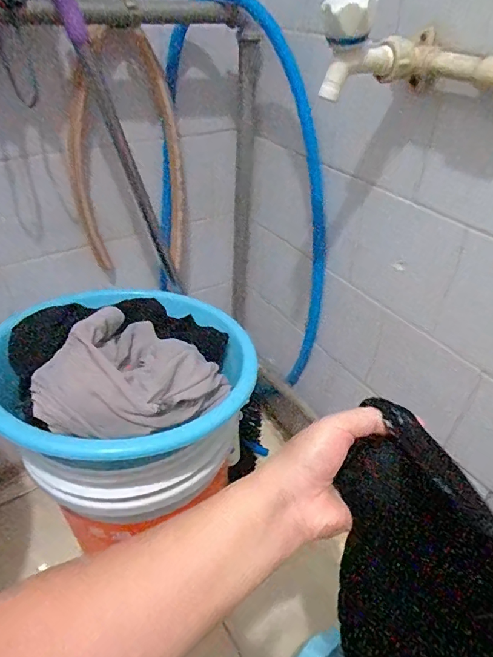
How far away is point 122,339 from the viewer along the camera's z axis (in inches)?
21.59

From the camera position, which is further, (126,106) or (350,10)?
(126,106)

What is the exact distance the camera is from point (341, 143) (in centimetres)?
57.9

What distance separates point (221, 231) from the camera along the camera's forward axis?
853 millimetres

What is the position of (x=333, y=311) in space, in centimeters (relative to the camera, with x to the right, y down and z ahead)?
(14.0, -2.7, 71.8)

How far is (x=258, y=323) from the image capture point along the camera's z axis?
3.058ft

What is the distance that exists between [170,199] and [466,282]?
487 mm

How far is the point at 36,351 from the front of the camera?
0.596 metres

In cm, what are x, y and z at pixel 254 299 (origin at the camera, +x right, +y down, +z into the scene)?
(1.7, -6.0, 91.4)

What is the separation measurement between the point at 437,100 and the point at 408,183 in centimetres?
9.7

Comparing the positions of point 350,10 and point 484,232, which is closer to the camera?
point 350,10

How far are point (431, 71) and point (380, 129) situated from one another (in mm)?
103

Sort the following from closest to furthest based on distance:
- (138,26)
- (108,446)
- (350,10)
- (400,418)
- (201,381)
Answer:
(400,418) → (350,10) → (108,446) → (201,381) → (138,26)

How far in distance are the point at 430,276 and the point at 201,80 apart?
1.528 feet

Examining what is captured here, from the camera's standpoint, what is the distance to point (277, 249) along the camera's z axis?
0.827 m

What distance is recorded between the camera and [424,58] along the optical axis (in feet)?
1.400

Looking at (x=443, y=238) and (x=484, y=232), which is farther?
(x=443, y=238)

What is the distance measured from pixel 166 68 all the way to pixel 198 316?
1.220ft

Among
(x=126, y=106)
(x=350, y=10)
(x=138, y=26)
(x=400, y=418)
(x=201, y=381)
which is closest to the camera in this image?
(x=400, y=418)

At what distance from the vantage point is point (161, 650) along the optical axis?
0.265 metres

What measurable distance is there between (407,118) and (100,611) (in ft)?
1.746

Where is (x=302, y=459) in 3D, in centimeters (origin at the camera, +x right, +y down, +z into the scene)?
(3.8, 8.8, 29.9)

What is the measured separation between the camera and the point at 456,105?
434 millimetres
